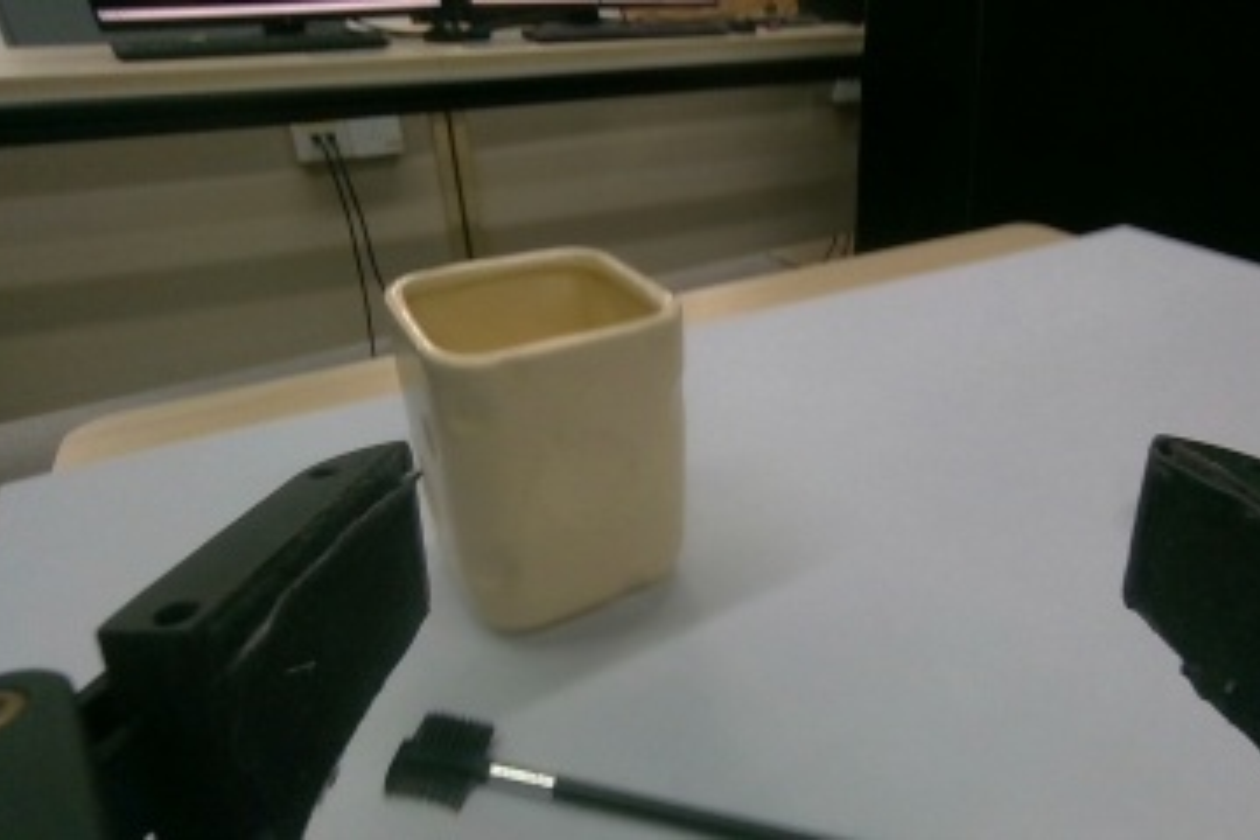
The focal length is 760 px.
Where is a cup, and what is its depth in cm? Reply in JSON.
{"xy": [537, 348], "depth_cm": 21.4}
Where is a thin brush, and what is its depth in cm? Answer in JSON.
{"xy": [446, 761], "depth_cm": 22.0}
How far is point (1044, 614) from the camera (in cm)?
27.4
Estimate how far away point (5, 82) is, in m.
0.811
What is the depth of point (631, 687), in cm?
24.7
